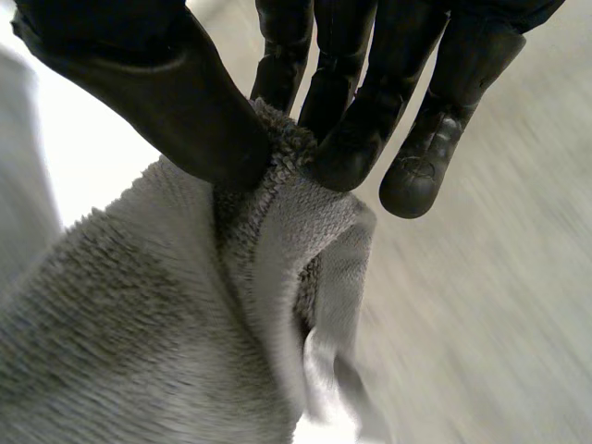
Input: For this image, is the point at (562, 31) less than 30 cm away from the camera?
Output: no
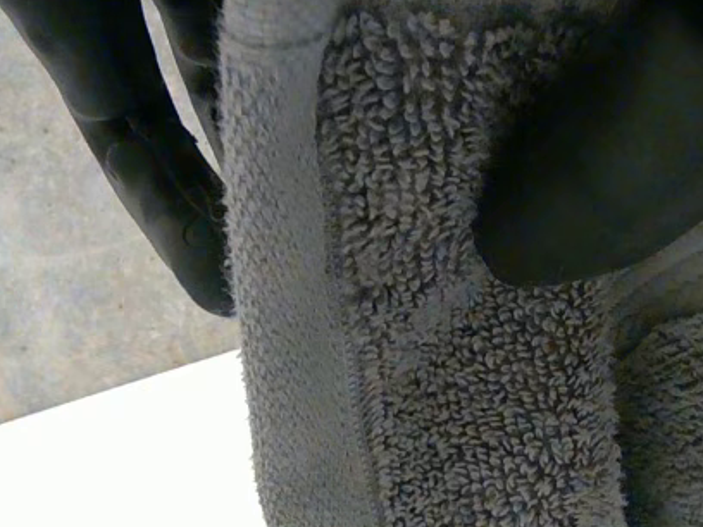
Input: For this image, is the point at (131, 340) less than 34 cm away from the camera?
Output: no
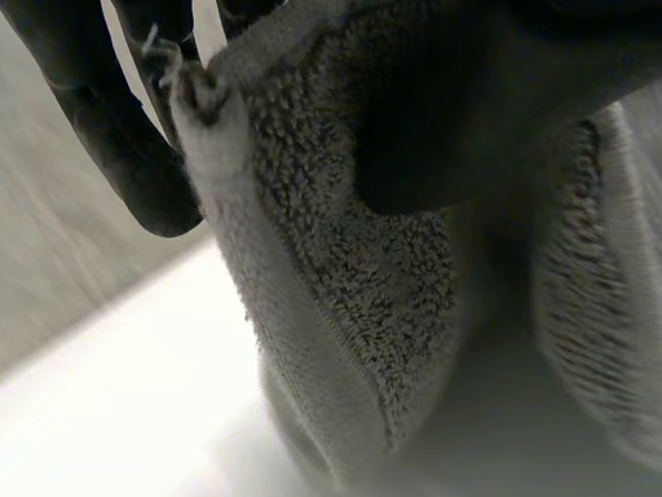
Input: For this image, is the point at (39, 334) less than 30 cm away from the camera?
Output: no
